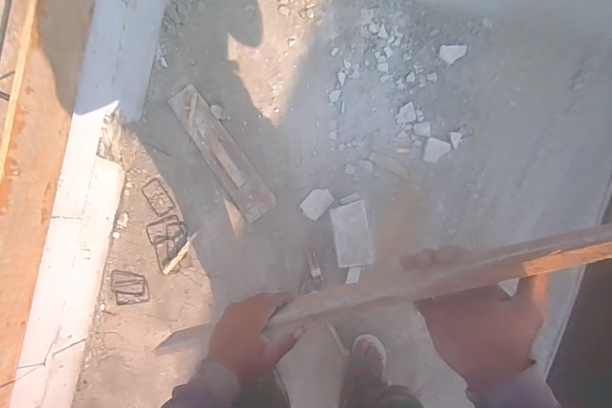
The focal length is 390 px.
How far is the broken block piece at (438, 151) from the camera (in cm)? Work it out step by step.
Opposite edges: (423, 149), (450, 149)
Actual size ≈ 8.6 cm
Size in pixels = 450 − 423 = 27 px
Distance from the camera = focal length × actual size / size in pixels = 390 × 8.6 / 27 = 124.2 cm
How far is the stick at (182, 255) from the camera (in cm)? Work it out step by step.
Opposite edges: (198, 231), (164, 274)
Actual size ≈ 18.6 cm
Size in pixels = √((198 − 164)² + (274 − 231)²) = 55 px
Distance from the camera = focal length × actual size / size in pixels = 390 × 18.6 / 55 = 131.9 cm
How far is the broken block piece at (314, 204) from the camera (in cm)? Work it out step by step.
Opposite edges: (328, 190), (305, 215)
Actual size ≈ 11.4 cm
Size in pixels = √((328 − 305)² + (215 − 190)²) = 34 px
Distance from the camera = focal length × actual size / size in pixels = 390 × 11.4 / 34 = 130.8 cm
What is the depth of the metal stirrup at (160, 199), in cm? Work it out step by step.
Opposite edges: (148, 181), (167, 214)
Actual size ≈ 13.0 cm
Size in pixels = √((167 − 148)² + (214 − 181)²) = 38 px
Distance from the camera = focal length × actual size / size in pixels = 390 × 13.0 / 38 = 133.4 cm
